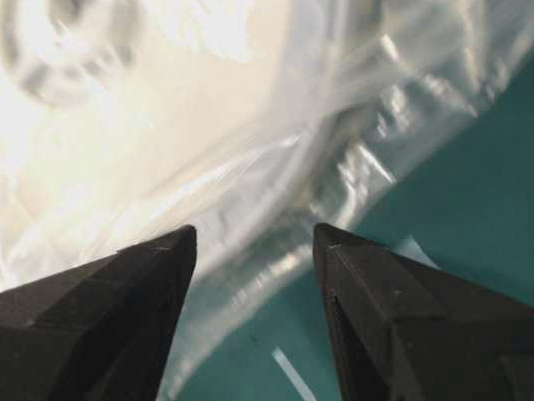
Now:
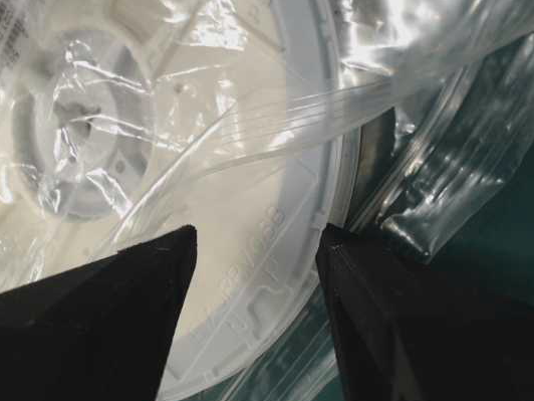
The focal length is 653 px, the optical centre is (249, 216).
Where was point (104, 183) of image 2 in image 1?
[87, 70]
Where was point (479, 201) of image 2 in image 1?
[447, 133]
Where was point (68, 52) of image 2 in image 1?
out of view
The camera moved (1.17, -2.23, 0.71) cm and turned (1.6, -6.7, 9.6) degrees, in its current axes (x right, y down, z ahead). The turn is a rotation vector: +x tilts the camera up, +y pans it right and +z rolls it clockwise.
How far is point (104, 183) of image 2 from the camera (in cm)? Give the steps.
Match in image 1: (87, 70)
Lens distortion: small
With the camera's turn undone = (87, 70) rotated by (-1.6, 6.7, -9.6) degrees = (147, 114)
Parallax in y = 114 - 183 = -69 px
Pixels from centre = 114 - 216 = -102 px
Depth = (focal length * move down - pixels from centre * move ahead) / parallax = (653 * (-2.23) - (-102) * 0.71) / (-69) = (-1456.19 - (-72.42)) / (-69) = -1383.77 / (-69) = 20.1 cm
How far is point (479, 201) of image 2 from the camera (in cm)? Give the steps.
Match in image 1: (447, 133)
Lens distortion: small
With the camera's turn undone = (447, 133) rotated by (-1.6, 6.7, -9.6) degrees = (516, 109)
Parallax in y = 109 - 201 = -92 px
Pixels from centre = 109 - 216 = -107 px
Depth = (focal length * move down - pixels from centre * move ahead) / parallax = (653 * (-2.23) - (-107) * 0.71) / (-92) = (-1456.19 - (-75.97)) / (-92) = -1380.22 / (-92) = 15.0 cm
